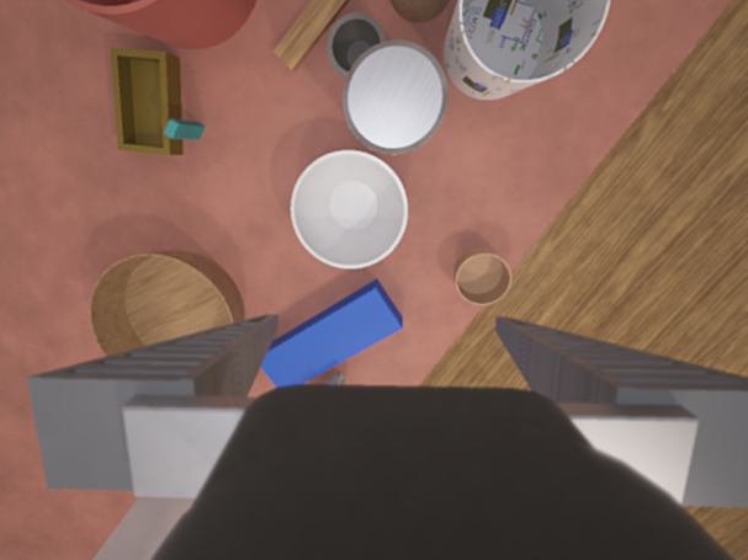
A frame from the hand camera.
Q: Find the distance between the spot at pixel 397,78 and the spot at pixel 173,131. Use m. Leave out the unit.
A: 0.199
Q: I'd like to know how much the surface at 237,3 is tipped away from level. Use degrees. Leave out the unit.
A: 88
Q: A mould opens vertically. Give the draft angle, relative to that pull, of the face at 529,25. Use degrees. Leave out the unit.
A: 90
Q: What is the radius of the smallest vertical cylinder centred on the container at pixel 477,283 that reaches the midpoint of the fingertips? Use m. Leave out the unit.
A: 0.095
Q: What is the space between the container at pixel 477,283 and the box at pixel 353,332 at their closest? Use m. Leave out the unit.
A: 0.062
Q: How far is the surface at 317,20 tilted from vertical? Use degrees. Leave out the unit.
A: 90
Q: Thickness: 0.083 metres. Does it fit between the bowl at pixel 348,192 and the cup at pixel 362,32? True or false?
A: False
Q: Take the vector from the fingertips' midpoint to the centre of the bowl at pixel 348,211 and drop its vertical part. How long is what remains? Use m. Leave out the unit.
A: 0.042
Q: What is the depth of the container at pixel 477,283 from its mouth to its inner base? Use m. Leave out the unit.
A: 0.025
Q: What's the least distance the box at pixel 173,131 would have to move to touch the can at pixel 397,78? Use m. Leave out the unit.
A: 0.145
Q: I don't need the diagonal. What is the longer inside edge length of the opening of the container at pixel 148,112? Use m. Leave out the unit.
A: 0.072
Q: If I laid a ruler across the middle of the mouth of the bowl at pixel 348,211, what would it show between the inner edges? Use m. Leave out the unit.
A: 0.095
